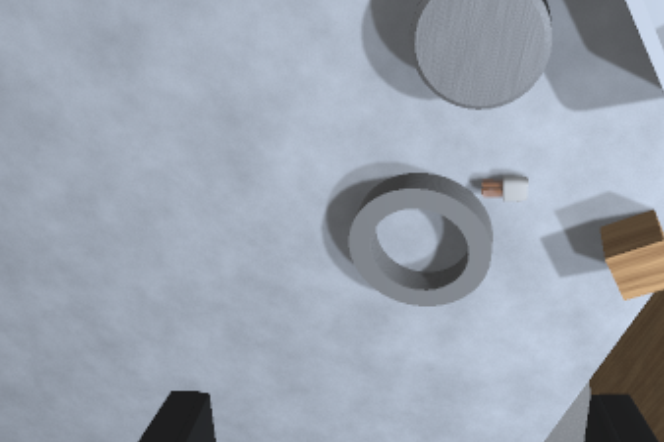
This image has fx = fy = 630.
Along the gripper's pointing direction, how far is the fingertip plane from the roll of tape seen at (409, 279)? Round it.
about 35 cm
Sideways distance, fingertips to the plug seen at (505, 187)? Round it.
7 cm to the right
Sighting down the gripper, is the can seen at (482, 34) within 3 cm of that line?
no
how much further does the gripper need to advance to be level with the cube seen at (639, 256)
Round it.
about 29 cm
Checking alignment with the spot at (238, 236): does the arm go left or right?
left
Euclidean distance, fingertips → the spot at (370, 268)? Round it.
about 36 cm
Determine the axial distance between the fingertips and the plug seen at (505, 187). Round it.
about 32 cm
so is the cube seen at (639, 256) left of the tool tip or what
no
